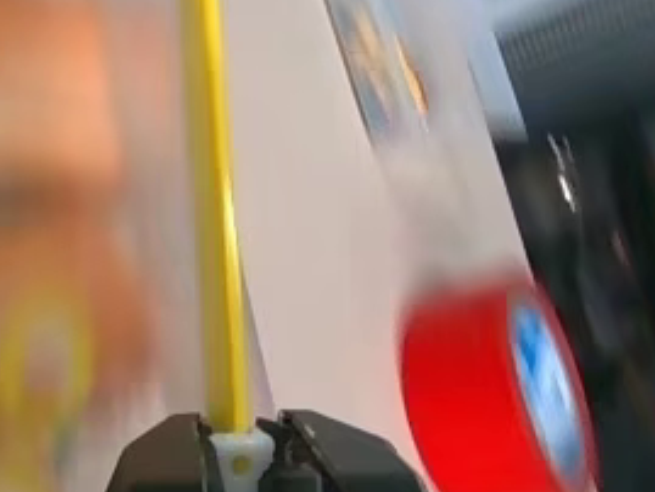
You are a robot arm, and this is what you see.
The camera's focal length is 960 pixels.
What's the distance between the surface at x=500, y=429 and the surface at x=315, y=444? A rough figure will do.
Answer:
0.31 metres
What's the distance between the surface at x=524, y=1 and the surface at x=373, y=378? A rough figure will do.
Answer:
0.52 metres
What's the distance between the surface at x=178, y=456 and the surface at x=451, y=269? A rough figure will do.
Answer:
0.41 metres
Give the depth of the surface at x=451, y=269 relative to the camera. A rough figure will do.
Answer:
0.48 metres
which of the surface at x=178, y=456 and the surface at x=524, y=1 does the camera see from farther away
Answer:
the surface at x=524, y=1
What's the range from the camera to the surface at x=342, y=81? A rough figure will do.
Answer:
0.43 metres
